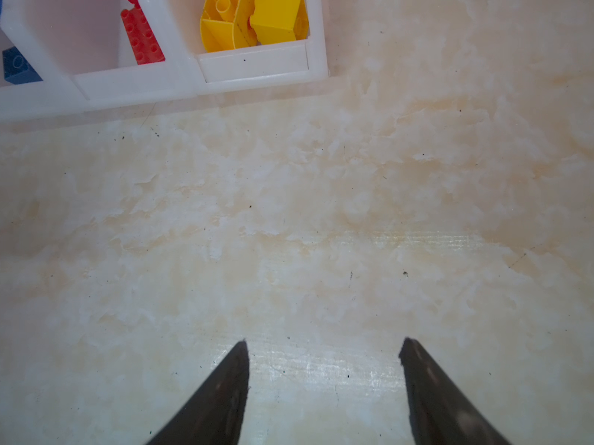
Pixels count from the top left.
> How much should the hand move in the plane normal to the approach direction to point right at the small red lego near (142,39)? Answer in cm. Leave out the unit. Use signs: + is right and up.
-17.5, 11.9
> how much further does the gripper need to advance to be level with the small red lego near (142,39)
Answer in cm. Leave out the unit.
22.9
